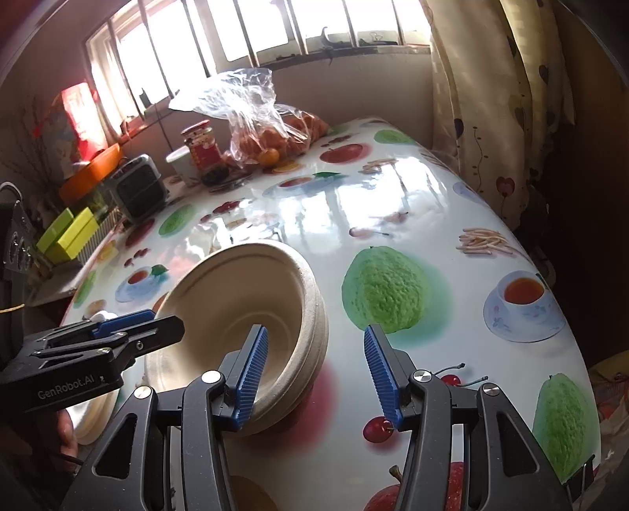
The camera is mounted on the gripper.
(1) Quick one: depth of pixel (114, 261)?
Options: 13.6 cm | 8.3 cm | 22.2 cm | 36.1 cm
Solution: 36.1 cm
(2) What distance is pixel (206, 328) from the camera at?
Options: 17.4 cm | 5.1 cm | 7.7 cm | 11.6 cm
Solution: 17.4 cm
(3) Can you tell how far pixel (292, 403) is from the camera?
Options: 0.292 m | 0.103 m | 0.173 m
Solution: 0.103 m
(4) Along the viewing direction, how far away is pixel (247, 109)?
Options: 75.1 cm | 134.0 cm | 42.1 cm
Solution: 42.1 cm
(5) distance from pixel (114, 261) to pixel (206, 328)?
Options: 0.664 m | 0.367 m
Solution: 0.367 m
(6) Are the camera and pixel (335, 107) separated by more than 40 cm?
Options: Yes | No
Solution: Yes
